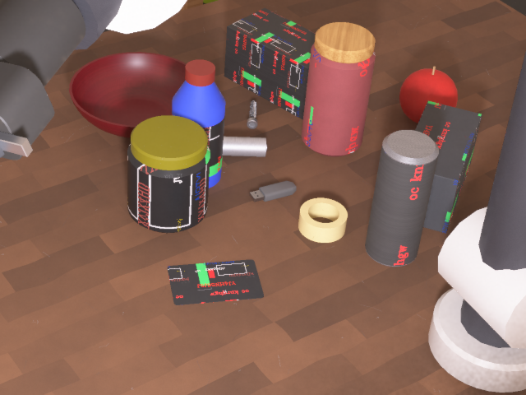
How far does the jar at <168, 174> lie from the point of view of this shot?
106.5 cm.

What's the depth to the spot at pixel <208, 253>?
109.6 cm.

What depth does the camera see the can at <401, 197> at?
104.2 cm.

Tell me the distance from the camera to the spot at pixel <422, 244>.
113.0 cm.

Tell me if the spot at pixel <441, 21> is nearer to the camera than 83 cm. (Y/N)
N.

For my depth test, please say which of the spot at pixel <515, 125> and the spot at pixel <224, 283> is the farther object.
The spot at pixel <224, 283>.

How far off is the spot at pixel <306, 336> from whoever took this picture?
101.7 cm.

